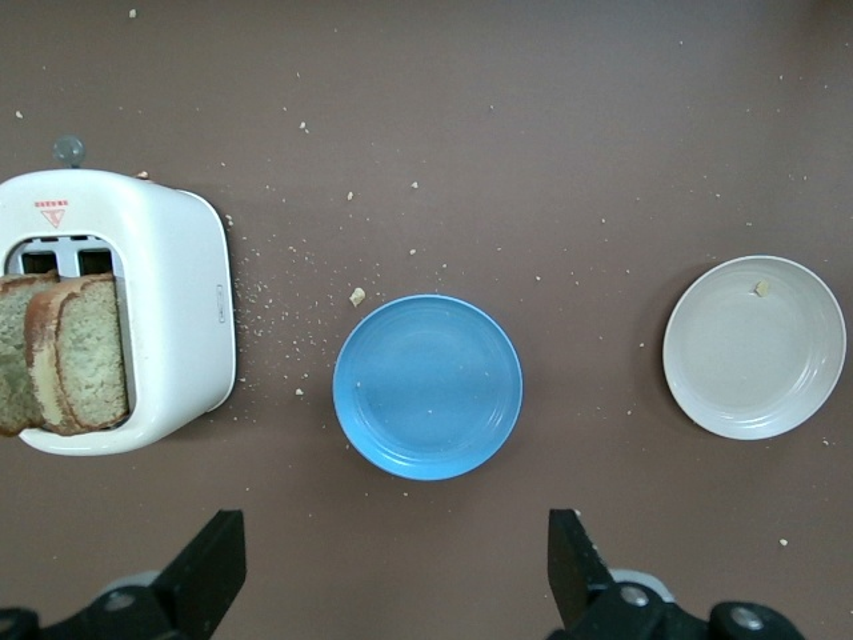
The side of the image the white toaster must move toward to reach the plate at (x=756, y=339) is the right.
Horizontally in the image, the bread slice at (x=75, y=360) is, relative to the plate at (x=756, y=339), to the left.
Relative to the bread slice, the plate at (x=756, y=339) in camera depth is farther.
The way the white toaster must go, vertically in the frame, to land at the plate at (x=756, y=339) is down.
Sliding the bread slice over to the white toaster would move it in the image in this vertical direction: up.
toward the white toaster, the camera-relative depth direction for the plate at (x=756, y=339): closer
